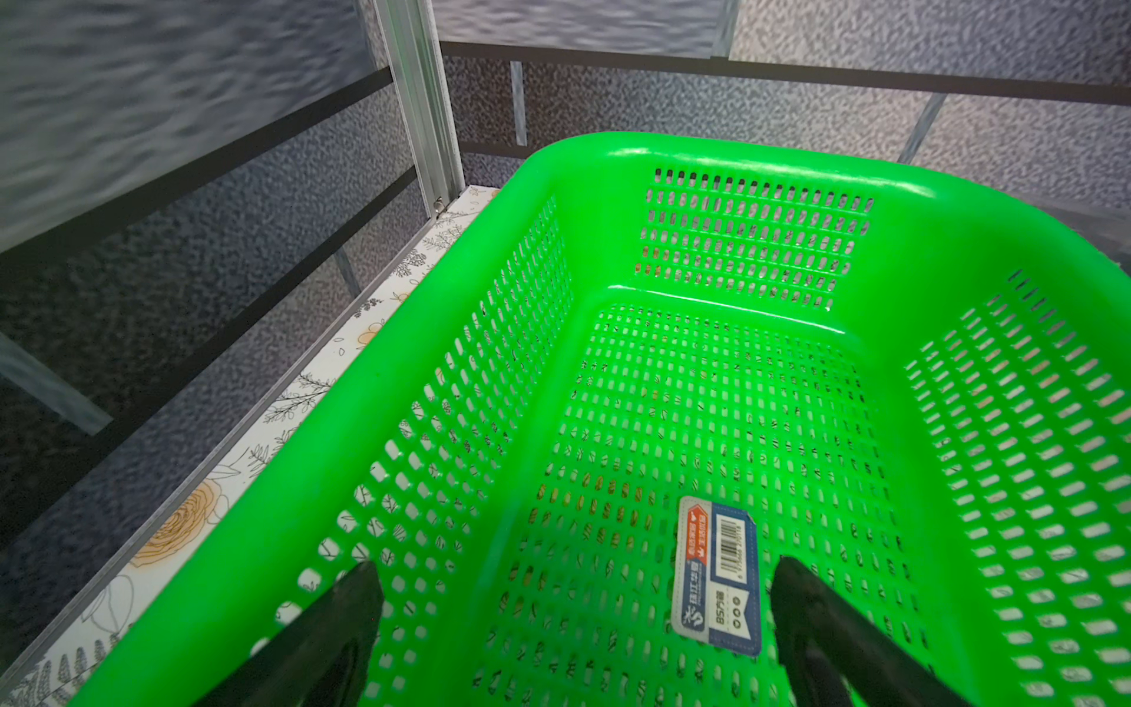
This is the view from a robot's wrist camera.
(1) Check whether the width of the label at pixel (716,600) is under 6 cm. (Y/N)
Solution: Y
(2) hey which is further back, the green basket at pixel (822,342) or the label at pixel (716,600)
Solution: the green basket
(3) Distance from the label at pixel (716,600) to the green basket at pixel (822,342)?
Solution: 17 cm
